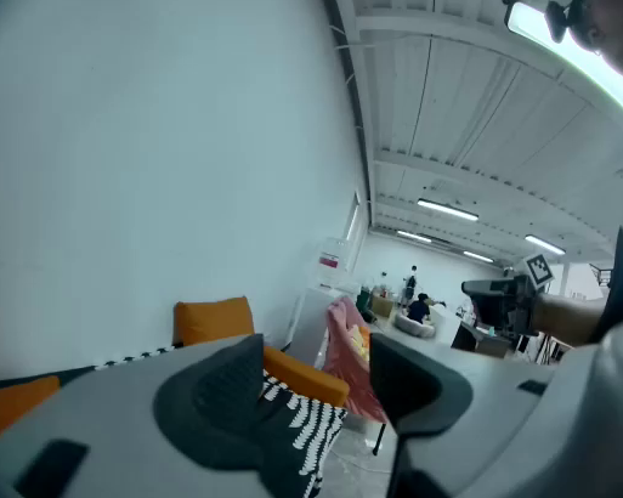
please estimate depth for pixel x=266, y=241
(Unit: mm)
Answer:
1001 millimeters
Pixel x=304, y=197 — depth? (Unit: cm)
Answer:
126.3 centimeters
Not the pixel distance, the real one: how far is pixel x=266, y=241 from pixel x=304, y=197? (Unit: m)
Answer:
0.459 meters
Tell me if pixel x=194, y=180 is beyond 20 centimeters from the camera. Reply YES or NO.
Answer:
YES
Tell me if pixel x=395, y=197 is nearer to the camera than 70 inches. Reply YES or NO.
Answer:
NO
